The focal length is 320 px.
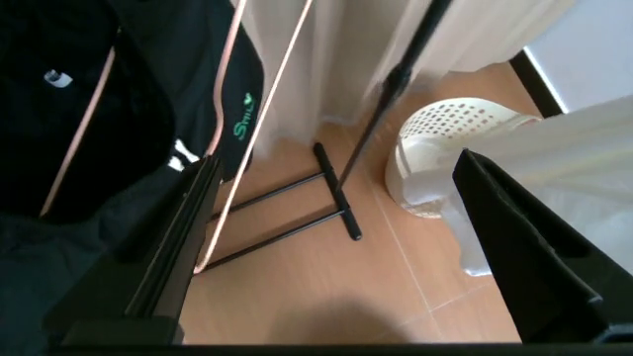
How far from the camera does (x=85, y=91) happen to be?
0.28 metres

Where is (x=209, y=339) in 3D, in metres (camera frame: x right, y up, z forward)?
(-0.364, -0.556, 1.110)

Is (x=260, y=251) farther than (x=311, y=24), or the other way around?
(x=260, y=251)

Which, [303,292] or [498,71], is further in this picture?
[498,71]

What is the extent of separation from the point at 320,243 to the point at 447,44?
815 mm

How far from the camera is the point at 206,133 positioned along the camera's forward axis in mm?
462

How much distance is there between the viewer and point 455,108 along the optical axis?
3.628ft

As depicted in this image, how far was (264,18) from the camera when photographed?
65.5cm

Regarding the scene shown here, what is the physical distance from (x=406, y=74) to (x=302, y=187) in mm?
868

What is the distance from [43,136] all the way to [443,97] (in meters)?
1.44

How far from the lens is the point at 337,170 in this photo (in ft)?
4.31

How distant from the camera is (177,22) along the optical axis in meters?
0.33

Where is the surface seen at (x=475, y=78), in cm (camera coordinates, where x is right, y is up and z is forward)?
(72.1, 44.9, 145.2)

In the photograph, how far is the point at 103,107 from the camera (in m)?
0.28

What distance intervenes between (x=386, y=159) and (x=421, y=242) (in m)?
0.36

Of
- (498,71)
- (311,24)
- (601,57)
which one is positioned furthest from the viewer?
(498,71)

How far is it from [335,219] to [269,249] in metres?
0.28

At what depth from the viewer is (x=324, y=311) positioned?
115.5cm

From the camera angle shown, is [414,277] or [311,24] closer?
[311,24]

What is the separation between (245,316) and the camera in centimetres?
114.2

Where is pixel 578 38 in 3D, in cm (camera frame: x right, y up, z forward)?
(94.7, 50.5, 116.2)

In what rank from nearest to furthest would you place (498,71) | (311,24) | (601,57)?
(311,24) < (601,57) < (498,71)

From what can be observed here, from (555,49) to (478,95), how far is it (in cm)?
30.8
